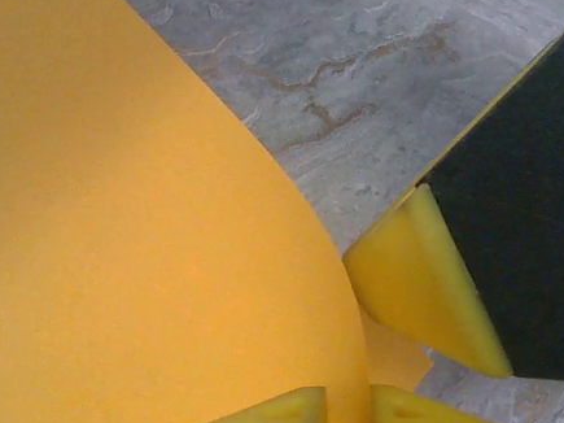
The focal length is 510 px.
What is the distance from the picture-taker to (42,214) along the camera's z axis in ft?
0.407

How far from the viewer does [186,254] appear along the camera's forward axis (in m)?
0.131

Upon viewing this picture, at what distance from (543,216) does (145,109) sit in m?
0.101

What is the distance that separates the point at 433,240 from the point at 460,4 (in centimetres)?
12.5

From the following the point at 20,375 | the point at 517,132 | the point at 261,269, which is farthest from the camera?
the point at 261,269

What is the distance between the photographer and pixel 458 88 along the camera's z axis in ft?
0.540

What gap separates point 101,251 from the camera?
0.413 ft

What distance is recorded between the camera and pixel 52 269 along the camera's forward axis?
0.122 metres

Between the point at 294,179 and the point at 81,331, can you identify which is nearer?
the point at 81,331

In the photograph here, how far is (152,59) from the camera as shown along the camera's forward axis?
0.138 m

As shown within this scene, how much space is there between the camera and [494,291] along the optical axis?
0.255 ft

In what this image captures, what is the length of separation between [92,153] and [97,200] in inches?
0.46

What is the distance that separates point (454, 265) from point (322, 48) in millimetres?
95

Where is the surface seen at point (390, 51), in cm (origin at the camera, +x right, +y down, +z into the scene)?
(3.5, -5.1, 16.0)

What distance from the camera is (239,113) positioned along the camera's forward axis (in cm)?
14.3

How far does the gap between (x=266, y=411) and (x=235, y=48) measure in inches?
4.04

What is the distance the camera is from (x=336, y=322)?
0.138m

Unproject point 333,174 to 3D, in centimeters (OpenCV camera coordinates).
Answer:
(1.5, -1.1, 14.7)

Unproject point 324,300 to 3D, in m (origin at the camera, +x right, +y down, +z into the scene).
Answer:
(0.012, 0.024, 0.139)

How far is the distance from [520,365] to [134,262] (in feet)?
0.294

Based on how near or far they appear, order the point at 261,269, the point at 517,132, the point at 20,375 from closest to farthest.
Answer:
the point at 517,132, the point at 20,375, the point at 261,269

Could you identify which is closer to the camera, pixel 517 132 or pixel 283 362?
pixel 517 132

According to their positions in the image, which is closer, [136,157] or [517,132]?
[517,132]
